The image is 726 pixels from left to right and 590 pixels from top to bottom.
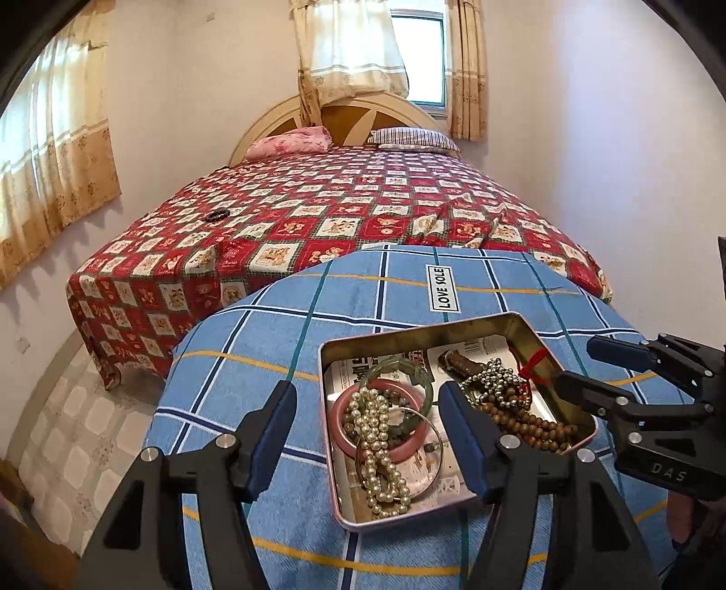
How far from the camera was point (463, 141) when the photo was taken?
6.107 ft

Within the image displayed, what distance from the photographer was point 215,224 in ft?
2.118

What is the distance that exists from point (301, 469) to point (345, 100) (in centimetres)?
233.8

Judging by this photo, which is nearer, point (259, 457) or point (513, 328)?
point (259, 457)

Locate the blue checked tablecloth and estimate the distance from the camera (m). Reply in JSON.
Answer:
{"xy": [254, 363], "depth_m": 0.257}

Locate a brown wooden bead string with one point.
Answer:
[531,422]

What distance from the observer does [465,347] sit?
269 mm

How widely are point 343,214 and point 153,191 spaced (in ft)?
6.995

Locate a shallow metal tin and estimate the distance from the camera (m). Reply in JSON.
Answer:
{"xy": [522, 323], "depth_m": 0.245}

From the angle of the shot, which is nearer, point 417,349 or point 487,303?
point 417,349

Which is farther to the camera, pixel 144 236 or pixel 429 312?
pixel 144 236

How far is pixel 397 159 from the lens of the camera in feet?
4.528

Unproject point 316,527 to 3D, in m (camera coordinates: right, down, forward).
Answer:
(-0.034, 0.148, 0.149)

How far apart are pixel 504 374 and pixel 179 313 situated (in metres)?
0.650

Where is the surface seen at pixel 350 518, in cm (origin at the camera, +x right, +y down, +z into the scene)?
(-1.0, 14.0, 15.2)

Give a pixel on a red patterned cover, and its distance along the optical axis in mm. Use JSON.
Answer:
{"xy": [340, 213], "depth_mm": 576}

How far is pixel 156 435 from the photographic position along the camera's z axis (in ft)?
0.607

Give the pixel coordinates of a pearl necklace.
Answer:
[379, 449]

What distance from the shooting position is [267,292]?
0.348 metres

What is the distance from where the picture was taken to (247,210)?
2.339ft

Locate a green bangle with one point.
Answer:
[422,377]

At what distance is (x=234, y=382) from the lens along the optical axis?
0.780ft

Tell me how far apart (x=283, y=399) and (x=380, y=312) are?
22.4 cm
